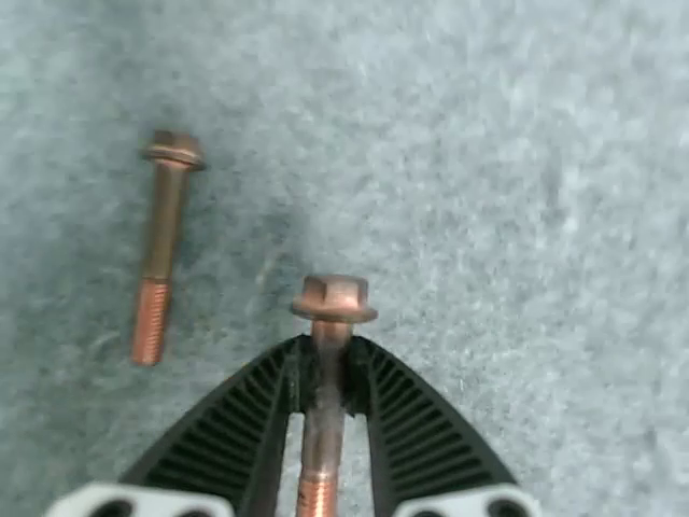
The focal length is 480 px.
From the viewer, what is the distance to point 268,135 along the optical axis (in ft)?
0.534

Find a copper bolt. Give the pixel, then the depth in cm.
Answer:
(333,308), 11.5 cm

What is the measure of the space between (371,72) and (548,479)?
0.462 feet

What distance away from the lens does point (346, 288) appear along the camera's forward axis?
4.66 inches

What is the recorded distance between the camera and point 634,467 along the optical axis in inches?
5.83

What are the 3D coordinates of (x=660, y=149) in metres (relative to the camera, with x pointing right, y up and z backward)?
(0.096, 0.035, -0.155)

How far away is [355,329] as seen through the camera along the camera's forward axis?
0.507ft

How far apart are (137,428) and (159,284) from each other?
47 millimetres

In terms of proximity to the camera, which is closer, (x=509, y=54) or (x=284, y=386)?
(x=284, y=386)

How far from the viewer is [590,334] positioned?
0.152 m

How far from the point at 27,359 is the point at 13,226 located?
45mm

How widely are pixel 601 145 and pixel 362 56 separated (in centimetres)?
8.3

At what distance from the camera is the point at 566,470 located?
5.87 inches

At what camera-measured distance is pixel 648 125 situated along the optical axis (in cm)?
15.6

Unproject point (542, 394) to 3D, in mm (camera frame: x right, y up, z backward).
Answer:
(57, -42, -151)

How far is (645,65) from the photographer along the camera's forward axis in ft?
0.515

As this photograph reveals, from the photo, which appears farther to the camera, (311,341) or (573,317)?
(573,317)
